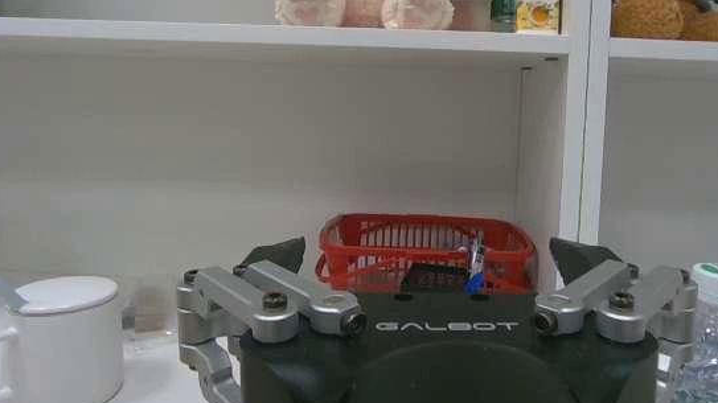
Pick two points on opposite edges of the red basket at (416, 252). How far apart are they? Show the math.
True size ≈ 23.4 cm
Edge pixels: (324, 252), (534, 254)
Size in the image = √((534 − 324)² + (254 − 252)²) = 210 px
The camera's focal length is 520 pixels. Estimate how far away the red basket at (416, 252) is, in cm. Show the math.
Distance from the camera = focal length × true size ÷ size in the image = 520 × 23.4 ÷ 210 = 57.9 cm
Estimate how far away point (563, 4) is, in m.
0.52
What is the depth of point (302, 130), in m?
0.75
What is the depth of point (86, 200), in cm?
76.6
